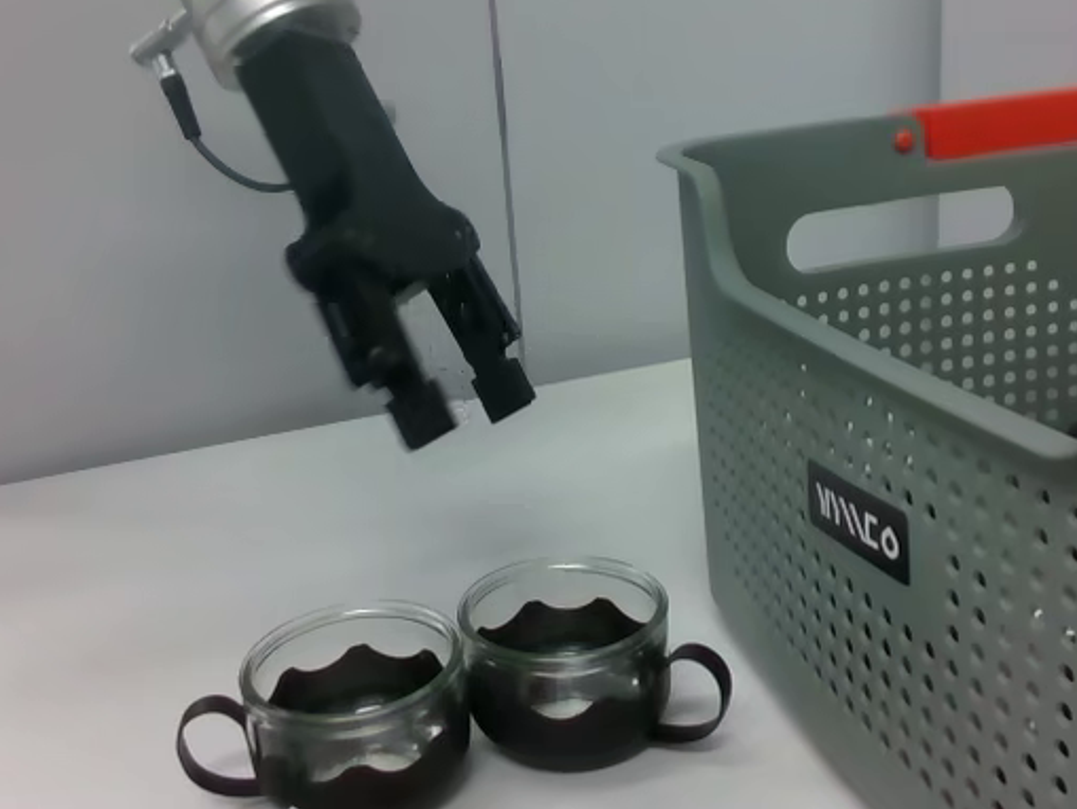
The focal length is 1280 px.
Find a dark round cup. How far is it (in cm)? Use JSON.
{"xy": [566, 636], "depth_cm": 48.7}
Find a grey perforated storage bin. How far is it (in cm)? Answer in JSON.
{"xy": [961, 583], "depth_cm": 33.2}
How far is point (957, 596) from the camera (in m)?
0.340
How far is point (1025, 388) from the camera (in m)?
0.600
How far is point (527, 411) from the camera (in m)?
0.799
